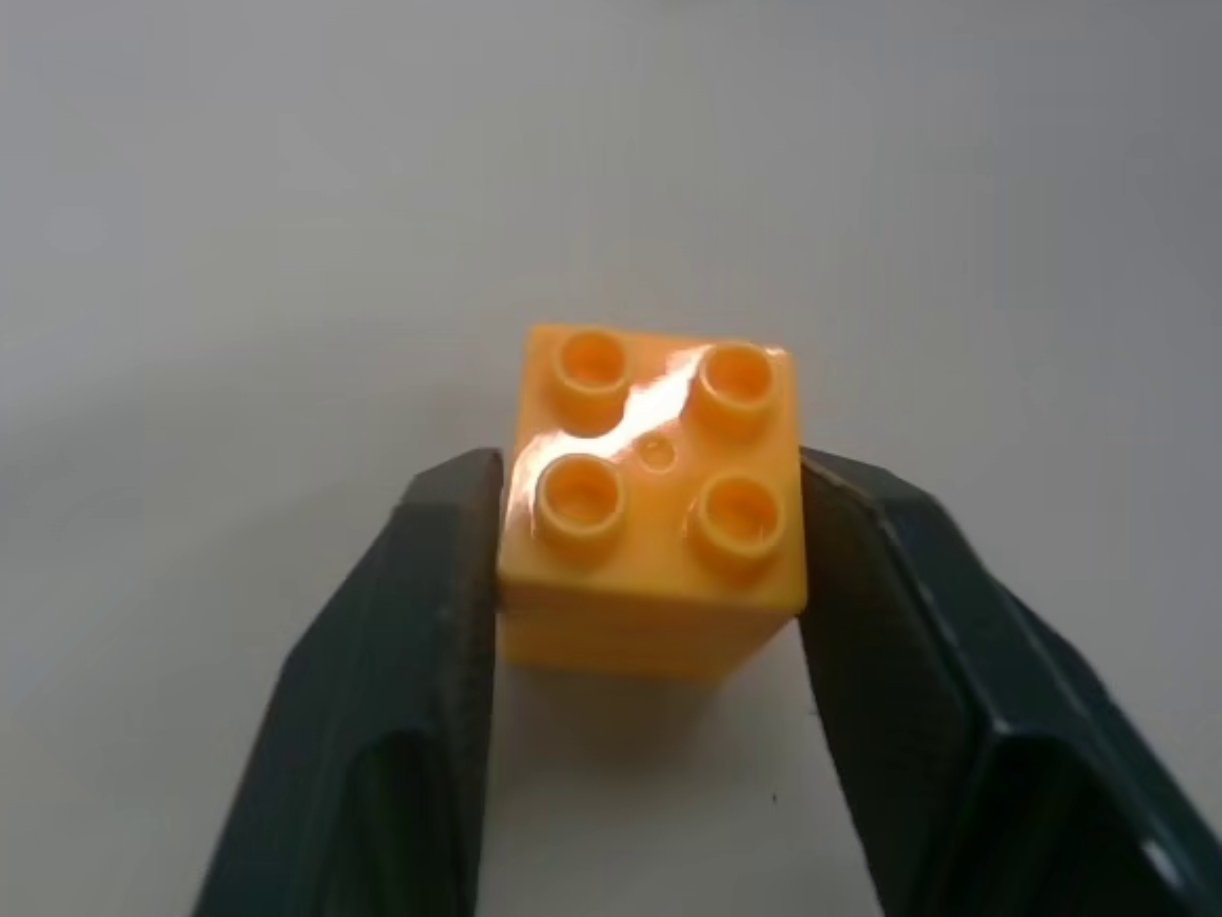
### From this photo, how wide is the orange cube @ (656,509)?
Around 3.1 cm.

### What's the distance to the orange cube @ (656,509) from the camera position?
Around 8.6 cm.

